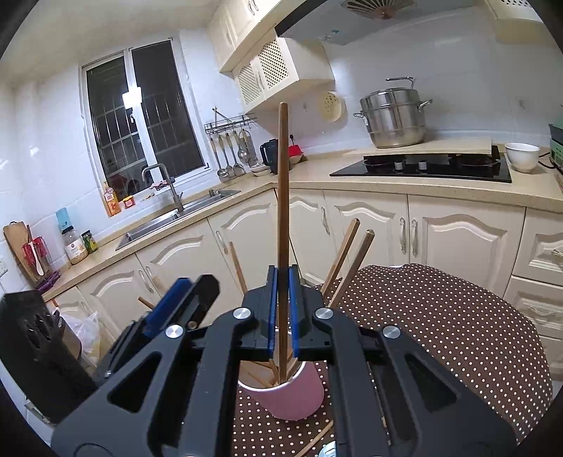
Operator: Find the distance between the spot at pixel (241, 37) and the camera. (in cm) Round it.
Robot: 107 centimetres
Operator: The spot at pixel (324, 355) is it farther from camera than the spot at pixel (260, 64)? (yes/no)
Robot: no
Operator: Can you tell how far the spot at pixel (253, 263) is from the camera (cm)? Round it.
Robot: 127 centimetres
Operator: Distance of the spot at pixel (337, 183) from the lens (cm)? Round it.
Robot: 85 centimetres
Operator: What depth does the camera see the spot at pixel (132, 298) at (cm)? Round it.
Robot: 89 centimetres
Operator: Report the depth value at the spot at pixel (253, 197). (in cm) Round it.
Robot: 123 centimetres
